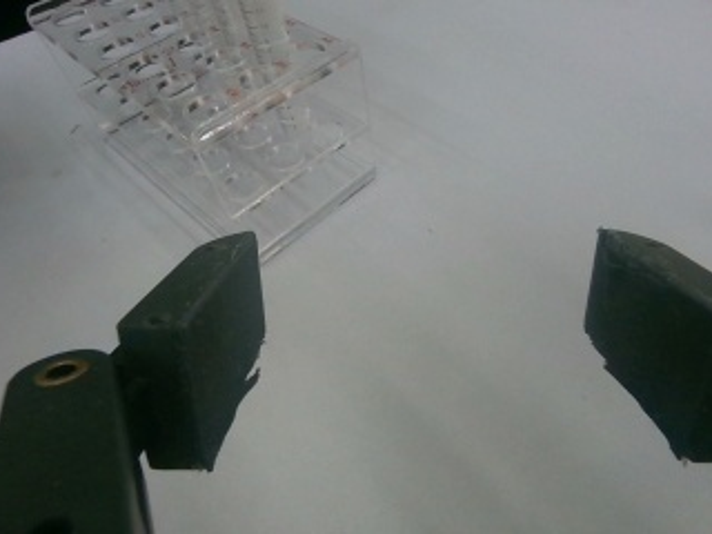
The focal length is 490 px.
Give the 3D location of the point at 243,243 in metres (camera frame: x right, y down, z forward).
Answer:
(-0.022, -0.005, 0.096)

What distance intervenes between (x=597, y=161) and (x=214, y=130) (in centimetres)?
18.5

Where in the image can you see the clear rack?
(243, 123)

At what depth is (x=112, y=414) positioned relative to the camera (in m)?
0.06

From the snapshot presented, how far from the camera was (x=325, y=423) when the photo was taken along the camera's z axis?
17.7 cm

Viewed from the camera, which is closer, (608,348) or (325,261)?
(608,348)

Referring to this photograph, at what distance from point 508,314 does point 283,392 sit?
94mm

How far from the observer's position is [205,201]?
25.4 centimetres

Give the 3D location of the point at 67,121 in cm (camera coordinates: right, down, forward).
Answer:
(-18.0, -9.1, 31.5)

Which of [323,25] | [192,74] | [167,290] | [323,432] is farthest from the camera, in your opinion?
[323,25]

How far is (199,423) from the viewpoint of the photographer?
7.3cm

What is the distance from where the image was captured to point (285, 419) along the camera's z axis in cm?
18.0

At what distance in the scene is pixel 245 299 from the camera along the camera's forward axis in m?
0.09

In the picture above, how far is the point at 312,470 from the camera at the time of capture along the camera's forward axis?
0.551 feet

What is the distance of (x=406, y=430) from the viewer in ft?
0.56

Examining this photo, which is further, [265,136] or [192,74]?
[265,136]

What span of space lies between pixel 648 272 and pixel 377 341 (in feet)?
0.41

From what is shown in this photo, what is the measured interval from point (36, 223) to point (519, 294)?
244mm
